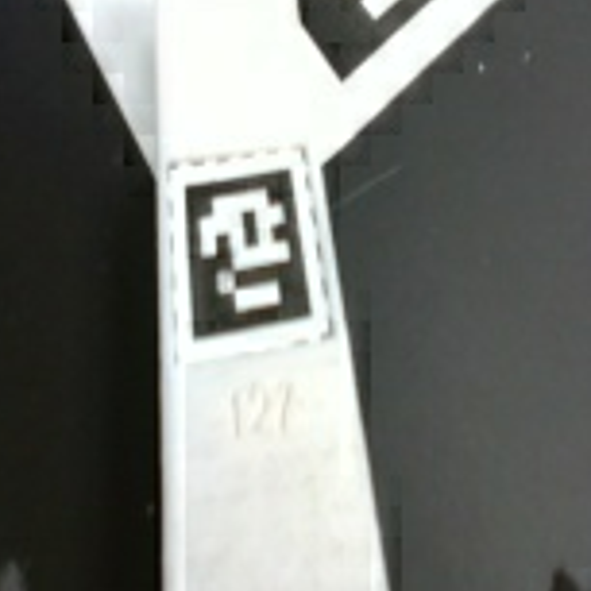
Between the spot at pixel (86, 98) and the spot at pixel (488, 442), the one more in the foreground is the spot at pixel (488, 442).
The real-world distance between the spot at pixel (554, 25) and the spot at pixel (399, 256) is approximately 2.8 inches.
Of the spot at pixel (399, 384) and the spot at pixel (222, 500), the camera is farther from the spot at pixel (399, 384).
